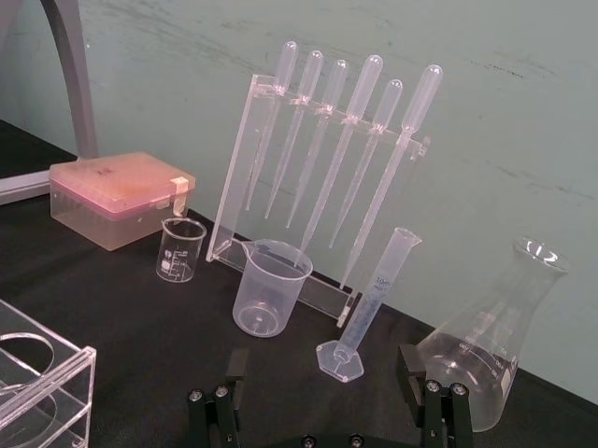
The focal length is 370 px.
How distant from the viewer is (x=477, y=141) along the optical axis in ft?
1.794

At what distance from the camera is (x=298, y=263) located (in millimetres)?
322

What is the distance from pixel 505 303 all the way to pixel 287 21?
1.779 feet

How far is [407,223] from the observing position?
62.0cm

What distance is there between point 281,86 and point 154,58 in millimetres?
502

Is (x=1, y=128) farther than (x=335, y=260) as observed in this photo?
No

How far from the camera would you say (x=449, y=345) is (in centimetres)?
28.8

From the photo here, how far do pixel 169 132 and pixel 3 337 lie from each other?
577 mm

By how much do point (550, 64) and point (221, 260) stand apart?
19.66 inches

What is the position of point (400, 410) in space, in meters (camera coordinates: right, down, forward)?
(0.078, 0.144, 0.292)

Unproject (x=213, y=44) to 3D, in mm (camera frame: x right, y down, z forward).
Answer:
(-158, -330, 649)

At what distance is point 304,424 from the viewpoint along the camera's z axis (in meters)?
0.255

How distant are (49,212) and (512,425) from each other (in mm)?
481

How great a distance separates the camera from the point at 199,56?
665mm

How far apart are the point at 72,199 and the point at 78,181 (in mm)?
19

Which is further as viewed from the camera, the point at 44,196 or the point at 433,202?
the point at 433,202

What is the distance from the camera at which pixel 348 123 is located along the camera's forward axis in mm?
316

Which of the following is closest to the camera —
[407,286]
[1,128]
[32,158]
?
[32,158]

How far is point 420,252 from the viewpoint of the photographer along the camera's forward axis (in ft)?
2.055

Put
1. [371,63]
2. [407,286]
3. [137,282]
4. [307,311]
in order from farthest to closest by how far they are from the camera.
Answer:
1. [407,286]
2. [307,311]
3. [137,282]
4. [371,63]

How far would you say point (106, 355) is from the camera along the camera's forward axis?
25.1 centimetres

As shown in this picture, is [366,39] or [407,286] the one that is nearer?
[366,39]

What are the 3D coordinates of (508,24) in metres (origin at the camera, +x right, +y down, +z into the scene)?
(0.278, -0.277, 0.491)
